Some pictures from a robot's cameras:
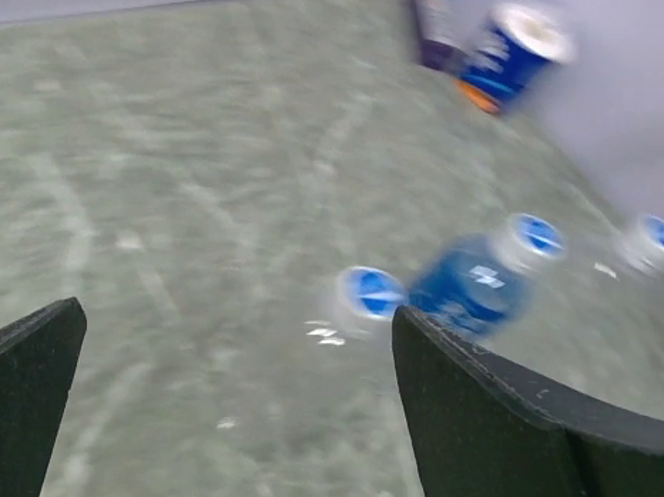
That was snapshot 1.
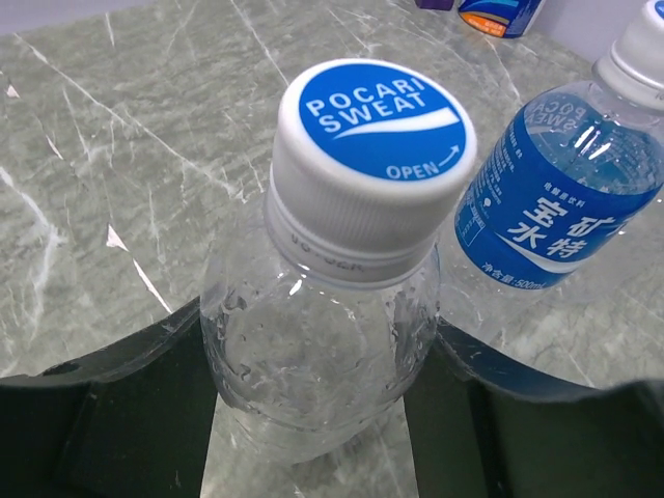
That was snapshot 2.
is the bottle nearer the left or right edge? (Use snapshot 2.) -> Right.
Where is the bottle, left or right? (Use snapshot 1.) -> Right.
